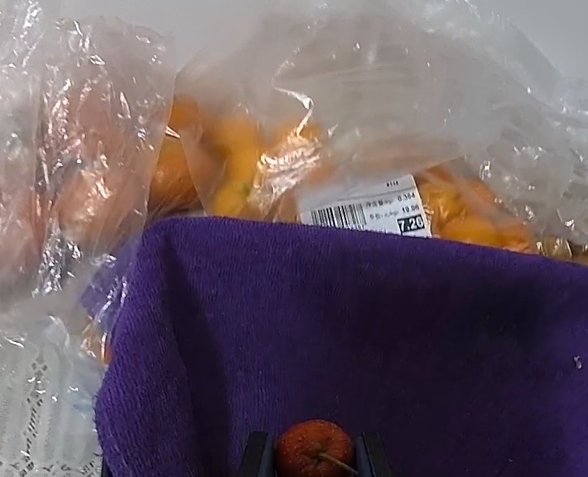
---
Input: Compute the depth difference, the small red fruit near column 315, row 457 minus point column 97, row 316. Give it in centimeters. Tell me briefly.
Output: -2.6 centimetres, approximately.
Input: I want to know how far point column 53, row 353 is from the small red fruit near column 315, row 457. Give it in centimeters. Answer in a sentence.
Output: It comes to 11.0 centimetres.
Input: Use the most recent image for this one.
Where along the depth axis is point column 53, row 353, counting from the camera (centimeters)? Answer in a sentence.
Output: Its depth is about 14.4 centimetres.
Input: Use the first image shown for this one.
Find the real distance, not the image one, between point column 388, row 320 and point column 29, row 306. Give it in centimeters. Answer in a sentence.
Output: It's about 13.7 centimetres.
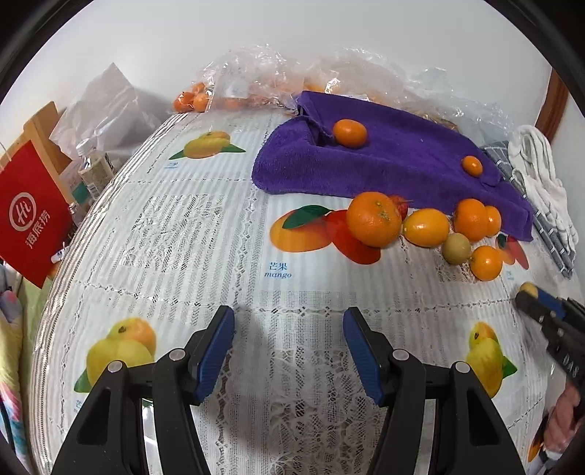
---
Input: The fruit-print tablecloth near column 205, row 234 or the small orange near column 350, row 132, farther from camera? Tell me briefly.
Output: Probably the small orange.
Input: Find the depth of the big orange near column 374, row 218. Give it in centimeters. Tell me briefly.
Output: Maybe 14.1 centimetres.
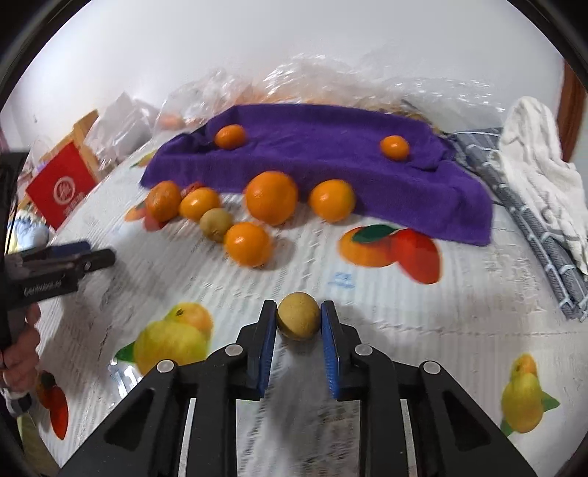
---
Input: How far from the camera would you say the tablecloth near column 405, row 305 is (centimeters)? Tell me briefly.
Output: Estimated at 13.2 centimetres.
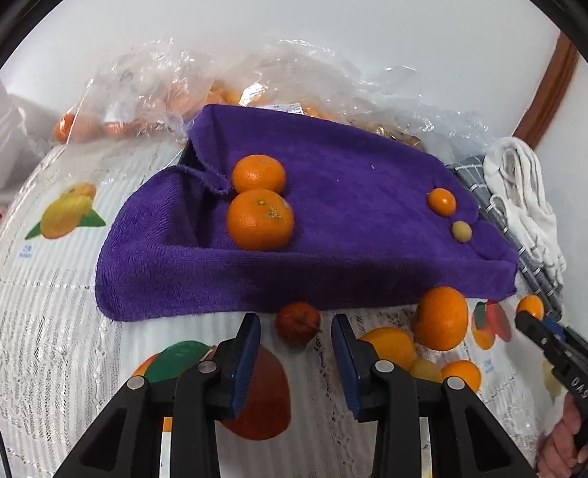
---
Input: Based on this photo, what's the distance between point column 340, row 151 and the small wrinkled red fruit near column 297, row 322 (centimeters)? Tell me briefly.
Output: Looks like 22.7 centimetres.
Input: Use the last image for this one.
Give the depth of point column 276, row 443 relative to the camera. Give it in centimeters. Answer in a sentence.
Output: It's 8.4 centimetres away.
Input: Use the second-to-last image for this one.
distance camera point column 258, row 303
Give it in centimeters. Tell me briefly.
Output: Roughly 13.9 centimetres.
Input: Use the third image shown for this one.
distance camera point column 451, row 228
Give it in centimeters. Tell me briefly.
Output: 15.9 centimetres.
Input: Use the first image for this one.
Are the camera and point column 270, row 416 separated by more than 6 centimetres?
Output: yep
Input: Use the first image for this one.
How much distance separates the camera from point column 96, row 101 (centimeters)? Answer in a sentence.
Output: The camera is 15.9 centimetres from point column 96, row 101.
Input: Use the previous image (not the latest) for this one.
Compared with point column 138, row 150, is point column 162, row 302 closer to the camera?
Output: yep
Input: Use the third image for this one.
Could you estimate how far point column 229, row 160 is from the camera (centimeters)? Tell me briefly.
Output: Close to 19.4 centimetres.
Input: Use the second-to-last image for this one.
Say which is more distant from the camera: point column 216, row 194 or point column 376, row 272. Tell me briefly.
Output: Probably point column 216, row 194.
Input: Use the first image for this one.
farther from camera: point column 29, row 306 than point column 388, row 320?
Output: nope
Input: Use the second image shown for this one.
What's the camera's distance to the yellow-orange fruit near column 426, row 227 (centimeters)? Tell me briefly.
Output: 14.8 centimetres or so.
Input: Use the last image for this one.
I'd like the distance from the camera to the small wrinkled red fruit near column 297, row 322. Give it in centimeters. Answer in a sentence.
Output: The camera is 11.3 centimetres from the small wrinkled red fruit near column 297, row 322.
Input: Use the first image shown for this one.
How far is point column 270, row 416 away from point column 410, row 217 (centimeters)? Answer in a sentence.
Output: It comes to 10.8 centimetres.
